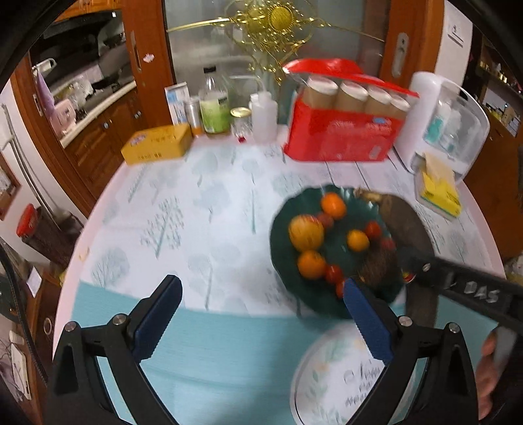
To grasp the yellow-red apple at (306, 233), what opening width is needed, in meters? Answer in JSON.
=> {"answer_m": 0.052}
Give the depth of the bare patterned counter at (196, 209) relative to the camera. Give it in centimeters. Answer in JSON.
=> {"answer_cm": 35.8}
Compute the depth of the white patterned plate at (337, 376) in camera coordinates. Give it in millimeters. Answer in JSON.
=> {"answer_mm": 196}
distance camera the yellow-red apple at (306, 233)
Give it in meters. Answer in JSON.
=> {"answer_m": 0.269}
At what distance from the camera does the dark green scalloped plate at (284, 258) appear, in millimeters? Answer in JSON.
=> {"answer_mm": 280}
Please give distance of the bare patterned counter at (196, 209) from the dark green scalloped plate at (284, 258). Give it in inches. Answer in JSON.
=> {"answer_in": 7.3}
